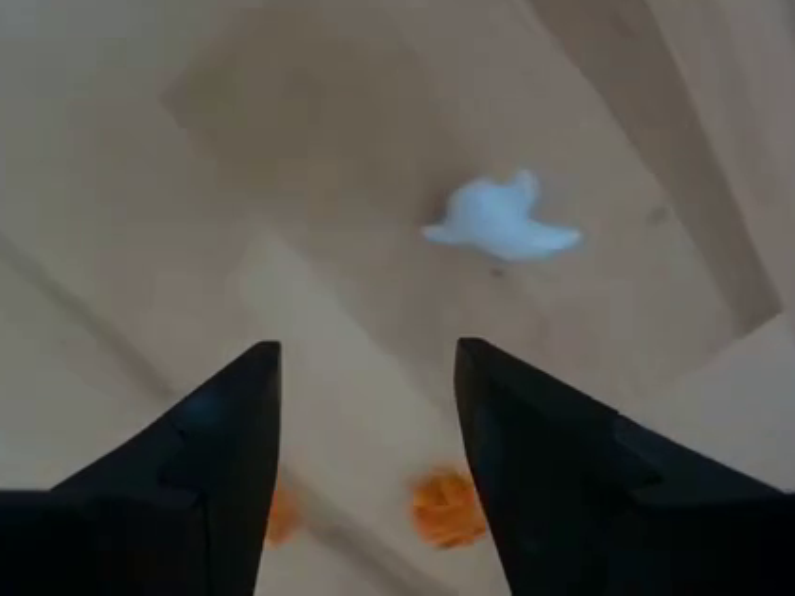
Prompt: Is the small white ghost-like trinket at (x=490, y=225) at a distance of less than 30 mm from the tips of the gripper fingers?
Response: No.

